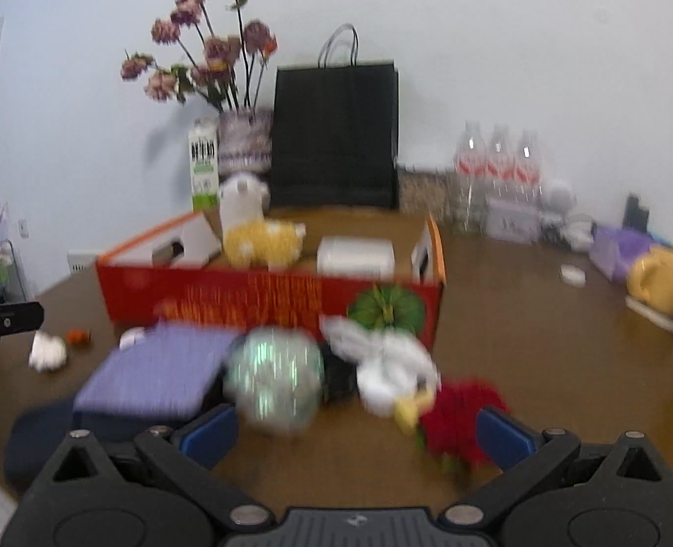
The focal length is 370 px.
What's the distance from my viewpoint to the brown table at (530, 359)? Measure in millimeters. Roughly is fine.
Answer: Roughly 281 millimeters
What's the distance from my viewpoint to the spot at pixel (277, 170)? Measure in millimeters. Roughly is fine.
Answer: Roughly 757 millimeters
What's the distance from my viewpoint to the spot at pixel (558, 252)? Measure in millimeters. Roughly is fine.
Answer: Roughly 583 millimeters
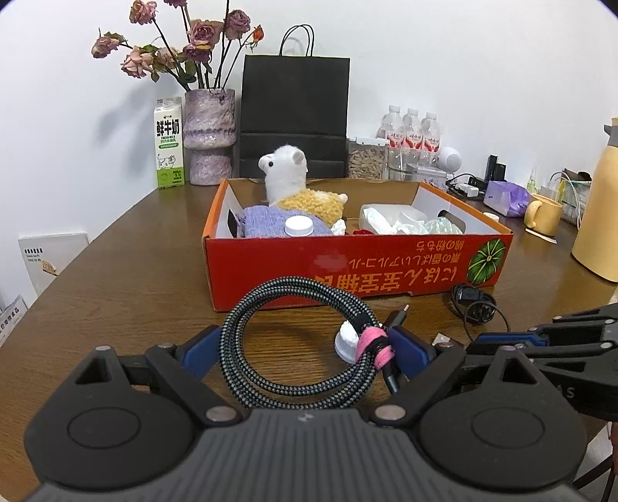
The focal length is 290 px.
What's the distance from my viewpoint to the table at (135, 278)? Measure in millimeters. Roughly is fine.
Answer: Roughly 292 millimeters
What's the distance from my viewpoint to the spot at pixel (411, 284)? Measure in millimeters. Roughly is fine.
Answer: Roughly 271 millimeters
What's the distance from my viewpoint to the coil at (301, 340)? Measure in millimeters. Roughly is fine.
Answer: Roughly 227 millimeters
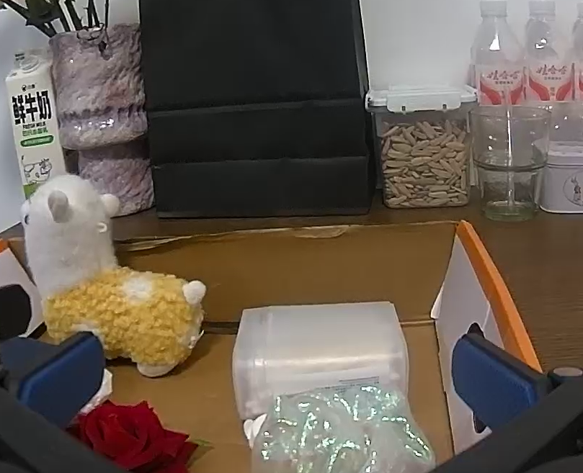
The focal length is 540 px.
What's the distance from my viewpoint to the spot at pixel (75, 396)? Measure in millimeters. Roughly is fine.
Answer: Roughly 110 millimeters
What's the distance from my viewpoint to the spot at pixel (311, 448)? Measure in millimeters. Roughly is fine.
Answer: Roughly 177 millimeters
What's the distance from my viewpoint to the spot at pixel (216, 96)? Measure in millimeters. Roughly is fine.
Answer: Roughly 583 millimeters
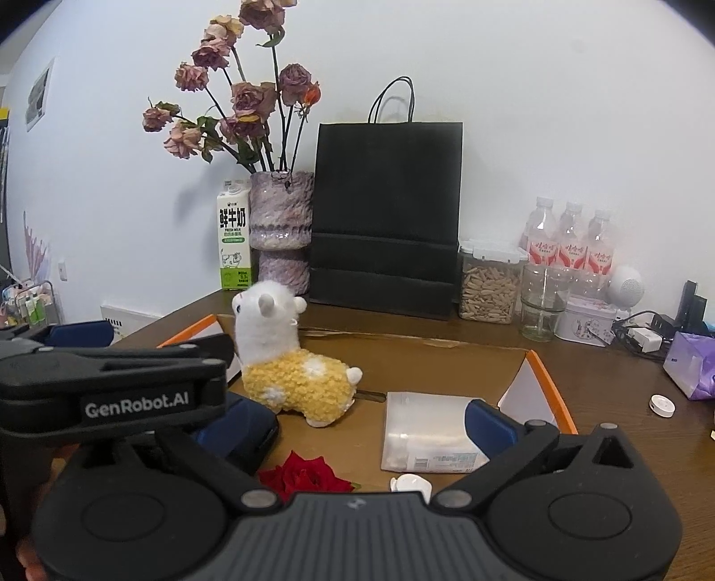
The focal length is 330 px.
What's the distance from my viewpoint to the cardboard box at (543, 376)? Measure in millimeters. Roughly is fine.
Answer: Roughly 239 millimeters
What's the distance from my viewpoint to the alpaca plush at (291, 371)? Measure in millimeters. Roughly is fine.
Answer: Roughly 278 millimeters
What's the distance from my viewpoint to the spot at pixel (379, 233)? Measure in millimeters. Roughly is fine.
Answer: Roughly 540 millimeters
